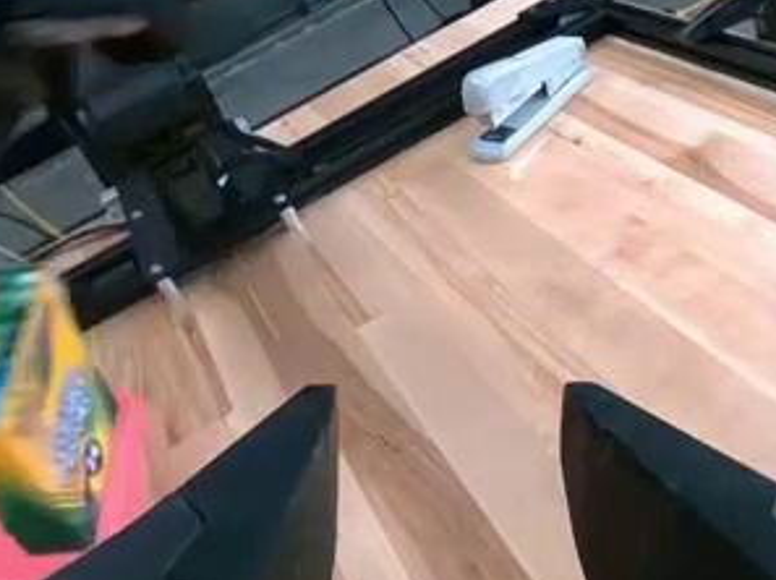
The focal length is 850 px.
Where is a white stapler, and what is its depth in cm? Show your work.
Location: (516, 90)
Edges: (511, 58), (540, 128)
Size in pixels = sqrt((540 - 511)^2 + (128 - 58)^2) = 76 px
Physical size: about 5.6 cm
Distance = focal length * physical size / size in pixels = 850 * 5.6 / 76 = 62.6 cm
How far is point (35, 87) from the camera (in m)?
0.29
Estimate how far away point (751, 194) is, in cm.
49.0
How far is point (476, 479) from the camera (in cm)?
40.6
